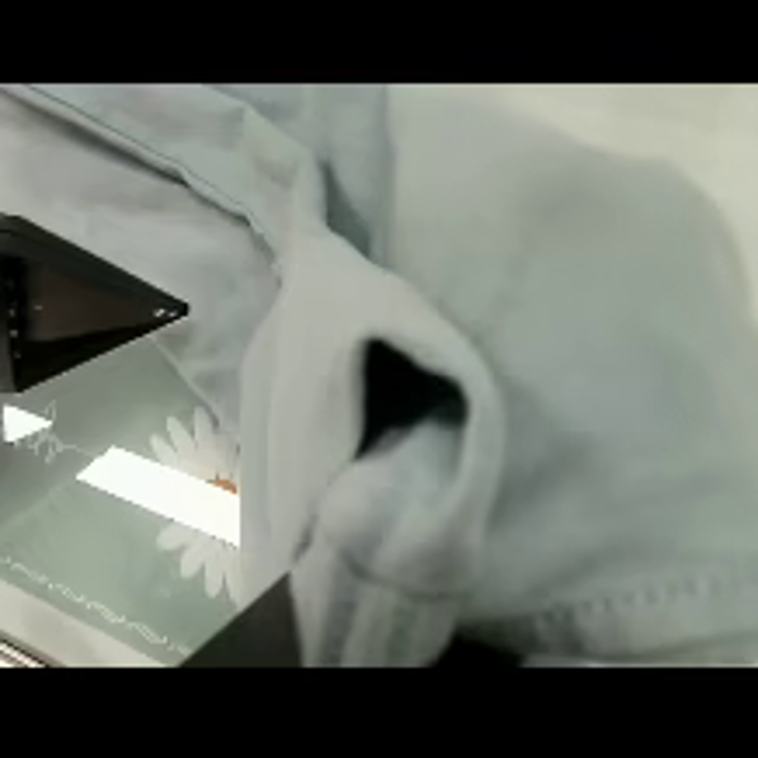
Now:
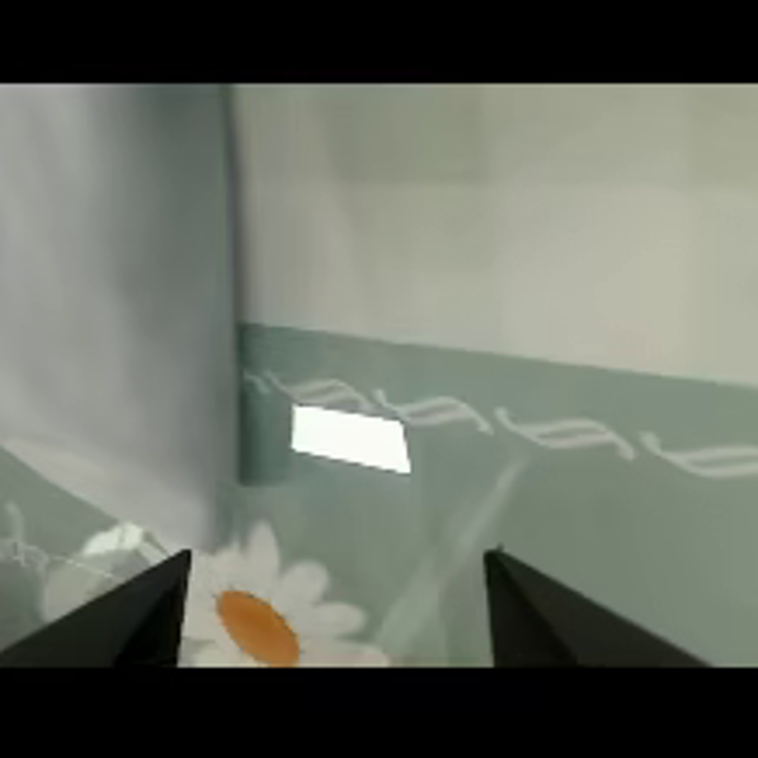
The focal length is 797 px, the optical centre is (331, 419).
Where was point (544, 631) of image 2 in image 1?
on the gripper
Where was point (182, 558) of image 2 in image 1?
on the gripper
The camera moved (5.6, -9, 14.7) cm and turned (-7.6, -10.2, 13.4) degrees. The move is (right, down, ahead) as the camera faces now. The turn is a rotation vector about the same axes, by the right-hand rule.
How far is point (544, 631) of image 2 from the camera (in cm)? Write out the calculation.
Same point in image 1: it moves with the camera, so can't triangulate
Depth by eye ≈ 15.6 cm
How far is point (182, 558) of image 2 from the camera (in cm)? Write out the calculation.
Same point in image 1: it moves with the camera, so can't triangulate
Depth by eye ≈ 18.9 cm
